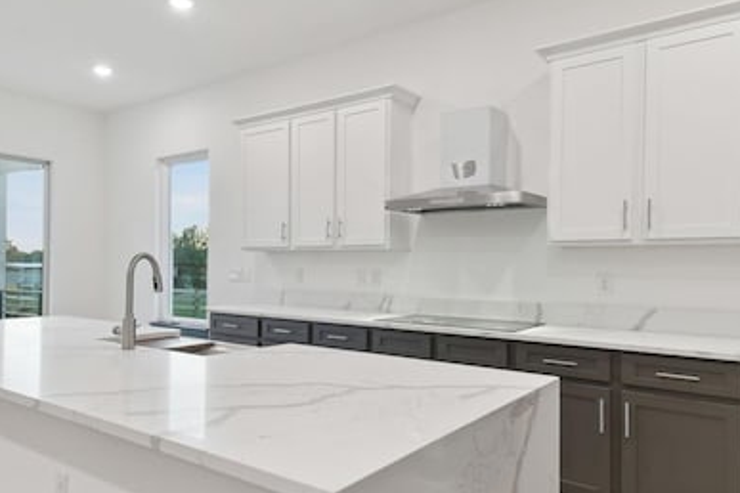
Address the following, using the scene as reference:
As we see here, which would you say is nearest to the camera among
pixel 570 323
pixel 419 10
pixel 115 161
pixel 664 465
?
pixel 664 465

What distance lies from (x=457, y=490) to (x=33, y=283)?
6.31 m

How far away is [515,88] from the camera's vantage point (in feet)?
12.5

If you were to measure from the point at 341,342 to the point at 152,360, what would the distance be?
1.83m

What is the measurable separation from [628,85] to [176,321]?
467 cm

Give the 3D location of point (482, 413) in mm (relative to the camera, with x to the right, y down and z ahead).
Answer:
(264, 392, 1337)

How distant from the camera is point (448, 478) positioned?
121 cm

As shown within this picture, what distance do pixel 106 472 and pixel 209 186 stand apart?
14.1 ft

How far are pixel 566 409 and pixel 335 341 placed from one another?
61.8 inches

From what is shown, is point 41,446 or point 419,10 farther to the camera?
point 419,10

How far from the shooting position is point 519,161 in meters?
3.74

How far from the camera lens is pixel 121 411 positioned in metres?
1.37

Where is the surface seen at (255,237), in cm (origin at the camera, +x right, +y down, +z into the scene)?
(-92, -6, 482)

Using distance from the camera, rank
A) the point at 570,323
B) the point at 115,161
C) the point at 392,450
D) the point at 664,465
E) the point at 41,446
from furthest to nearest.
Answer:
the point at 115,161 > the point at 570,323 > the point at 664,465 > the point at 41,446 > the point at 392,450

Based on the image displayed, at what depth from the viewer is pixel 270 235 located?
15.5 ft

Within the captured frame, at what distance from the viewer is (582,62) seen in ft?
10.6

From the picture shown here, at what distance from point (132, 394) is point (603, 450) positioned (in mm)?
2213

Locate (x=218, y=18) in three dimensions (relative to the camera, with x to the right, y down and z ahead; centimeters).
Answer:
(-106, -161, 438)

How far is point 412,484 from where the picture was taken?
109 cm

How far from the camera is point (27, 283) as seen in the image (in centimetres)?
630

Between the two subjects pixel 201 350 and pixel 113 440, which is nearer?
pixel 113 440

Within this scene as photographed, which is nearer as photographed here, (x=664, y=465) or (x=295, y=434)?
(x=295, y=434)

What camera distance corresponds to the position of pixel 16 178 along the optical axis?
6.30 meters
